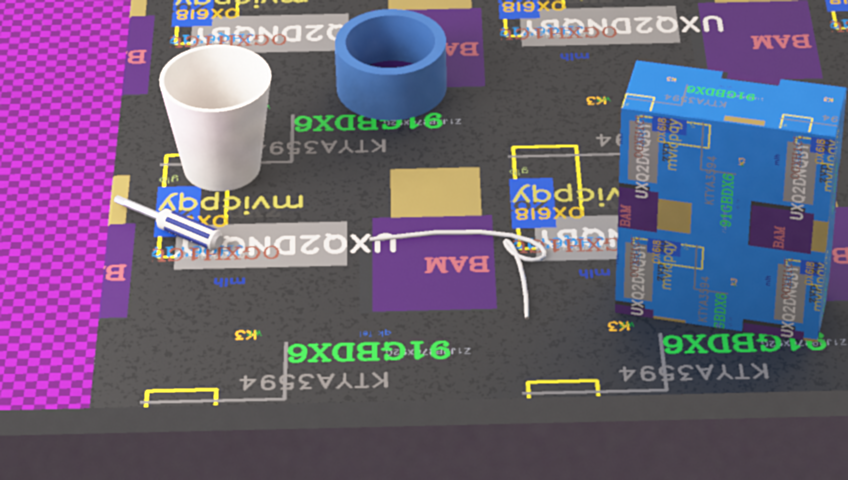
**Question:** How far into the scene is the box at (727,199), counting from the camera?
**Answer:** 2.22 m

**Question:** What's the camera depth reading for point (378,21)?
**Answer:** 2.55 m

**Question:** What's the range from the camera to the cup at (218,113)?
**Answer:** 2.38 m

**Question:** distance camera point (679,255)
**Answer:** 2.27 m

**Question:** Let me know the depth of point (667,346).
**Answer:** 2.29 m

**Question:** In this image, which is closer: point (693,401) or point (204,163)?
**Answer:** point (693,401)

